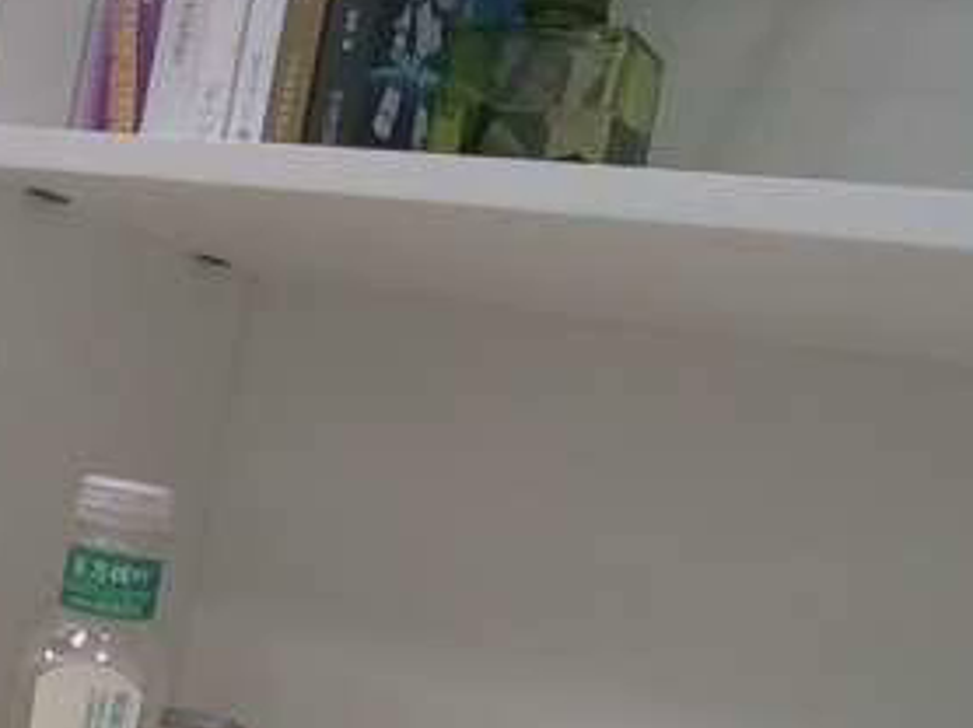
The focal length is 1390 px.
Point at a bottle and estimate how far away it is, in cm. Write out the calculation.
Location: (99, 656)
Endpoints: (31, 675), (163, 691)
Apparent span = sqrt((163 - 31)^2 + (691 - 675)^2) = 133 px
Physical span: about 5.6 cm
Depth = focal length * physical span / apparent span = 1390 * 5.6 / 133 = 58.5 cm
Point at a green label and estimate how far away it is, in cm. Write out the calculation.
Location: (113, 586)
Endpoints: (63, 576), (160, 593)
Apparent span = sqrt((160 - 63)^2 + (593 - 576)^2) = 98 px
Physical span: about 4.1 cm
Depth = focal length * physical span / apparent span = 1390 * 4.1 / 98 = 58.2 cm
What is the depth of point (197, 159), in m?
0.545
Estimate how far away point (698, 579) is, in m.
0.679
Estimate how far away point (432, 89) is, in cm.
61.7
